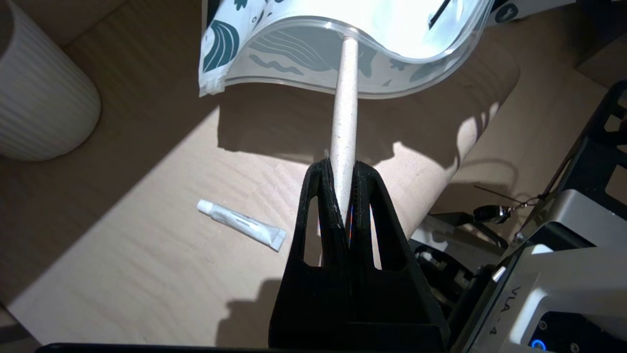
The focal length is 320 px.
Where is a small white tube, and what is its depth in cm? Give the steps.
Location: (241, 225)
Opposite edges: (200, 200), (283, 242)
Apparent size = √((283 - 200)² + (242 - 200)²) = 93 px
Physical size ≈ 7.4 cm
Distance from the camera = focal length × physical size / apparent size = 320 × 7.4 / 93 = 25.5 cm
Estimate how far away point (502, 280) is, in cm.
37.8
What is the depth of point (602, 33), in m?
1.268
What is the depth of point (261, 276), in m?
0.249
